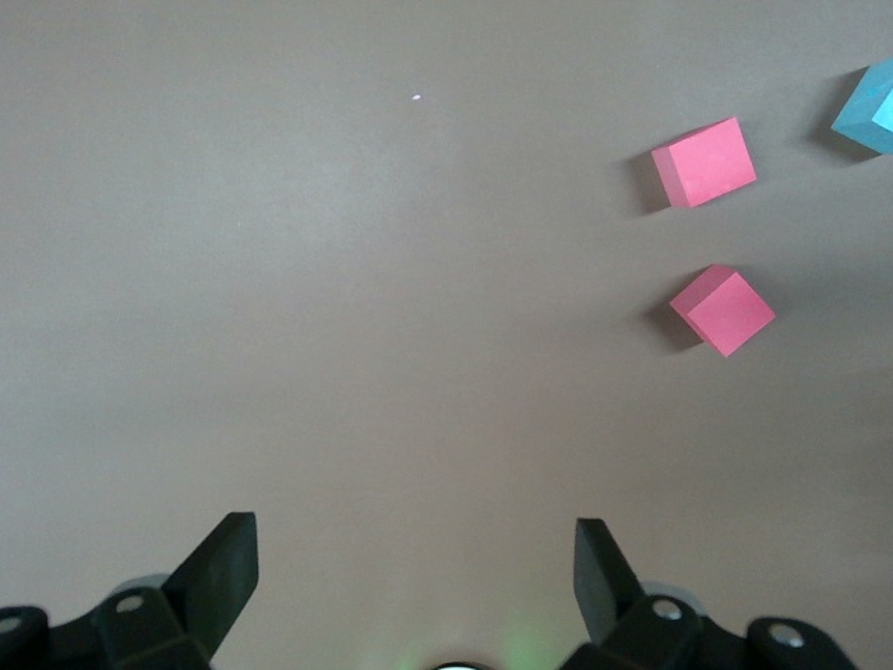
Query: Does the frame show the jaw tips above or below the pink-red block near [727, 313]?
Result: below
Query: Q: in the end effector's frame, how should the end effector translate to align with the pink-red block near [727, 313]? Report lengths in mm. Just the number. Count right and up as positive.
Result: [+272, +58]
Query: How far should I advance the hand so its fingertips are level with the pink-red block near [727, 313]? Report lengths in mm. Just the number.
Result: 352
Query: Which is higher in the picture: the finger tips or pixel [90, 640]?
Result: the finger tips
